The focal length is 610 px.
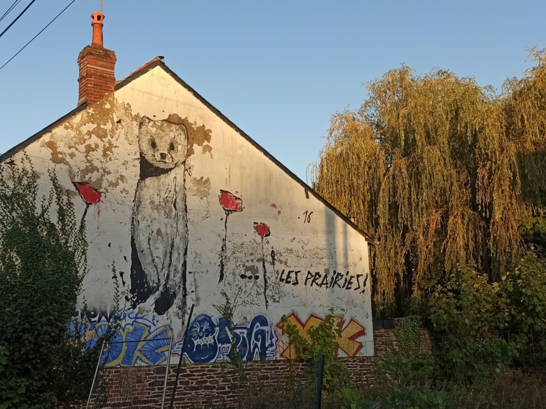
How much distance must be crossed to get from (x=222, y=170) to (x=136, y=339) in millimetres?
4120

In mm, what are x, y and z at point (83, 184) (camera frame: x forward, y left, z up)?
(11231, 3596, 387)

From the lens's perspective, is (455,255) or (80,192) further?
(455,255)

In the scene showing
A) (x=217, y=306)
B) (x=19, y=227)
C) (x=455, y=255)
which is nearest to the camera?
(x=19, y=227)

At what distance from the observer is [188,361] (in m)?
11.9

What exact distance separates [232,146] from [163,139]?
68.6 inches

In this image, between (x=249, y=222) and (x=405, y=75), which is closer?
(x=249, y=222)

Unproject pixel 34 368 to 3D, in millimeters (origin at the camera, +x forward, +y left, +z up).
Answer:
(9695, 3932, -2722)

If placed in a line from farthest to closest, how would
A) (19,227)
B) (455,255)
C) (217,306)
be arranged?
(455,255) > (217,306) > (19,227)

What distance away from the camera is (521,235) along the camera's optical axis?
14.8 m

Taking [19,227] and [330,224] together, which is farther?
[330,224]

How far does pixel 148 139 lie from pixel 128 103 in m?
0.83

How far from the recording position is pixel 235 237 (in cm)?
1311

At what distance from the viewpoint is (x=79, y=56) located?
39.8 ft

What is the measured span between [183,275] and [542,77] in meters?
9.96

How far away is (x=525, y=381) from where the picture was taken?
1159 cm

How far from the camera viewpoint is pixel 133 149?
1206 centimetres

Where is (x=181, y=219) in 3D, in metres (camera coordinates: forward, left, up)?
(12.46, 1.89, -0.32)

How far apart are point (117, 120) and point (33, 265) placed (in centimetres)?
337

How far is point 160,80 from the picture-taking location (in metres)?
12.8

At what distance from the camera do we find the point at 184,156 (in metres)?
12.8

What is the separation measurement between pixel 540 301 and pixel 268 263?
234 inches

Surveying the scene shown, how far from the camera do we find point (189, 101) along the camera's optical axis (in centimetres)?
1313
